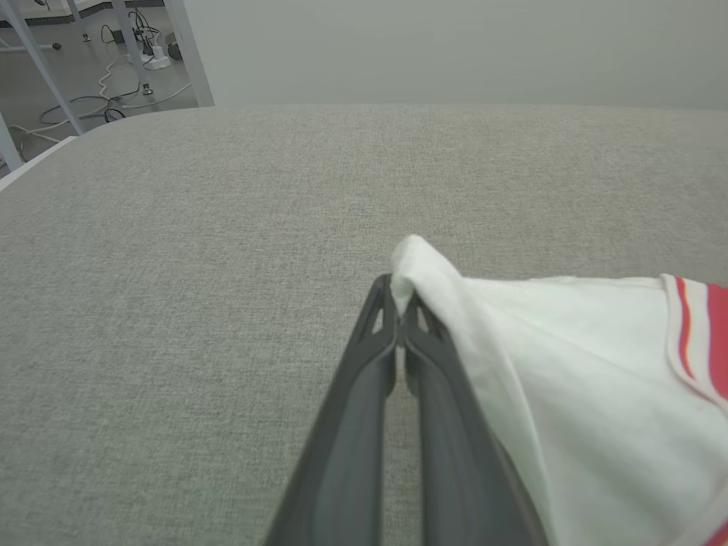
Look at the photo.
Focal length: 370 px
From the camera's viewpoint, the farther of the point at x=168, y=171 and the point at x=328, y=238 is the point at x=168, y=171.
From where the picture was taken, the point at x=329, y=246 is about 20.6 centimeters away.
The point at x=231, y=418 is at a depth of 15.0 centimeters.
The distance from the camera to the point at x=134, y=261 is 21.2 centimeters.
